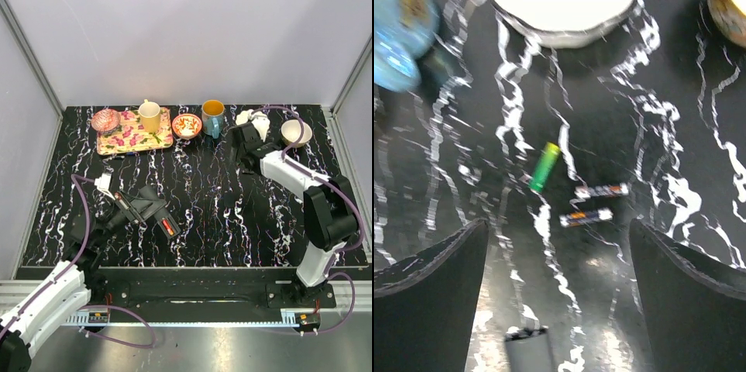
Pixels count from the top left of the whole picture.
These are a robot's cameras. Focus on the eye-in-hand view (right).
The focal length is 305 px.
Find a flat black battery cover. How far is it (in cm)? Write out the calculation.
Location: (528, 352)
Endpoints: (507, 356), (551, 347)
Apparent span = sqrt((551 - 507)^2 + (356 - 347)^2) = 45 px
Real span ≈ 3.8 cm
Distance from the camera = focal length * real span / apparent span = 305 * 3.8 / 45 = 25.8 cm
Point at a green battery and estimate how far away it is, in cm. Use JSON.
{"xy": [544, 166], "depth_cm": 26.3}
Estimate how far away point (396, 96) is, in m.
0.28
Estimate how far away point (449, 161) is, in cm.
27.3
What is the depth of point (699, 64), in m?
0.27
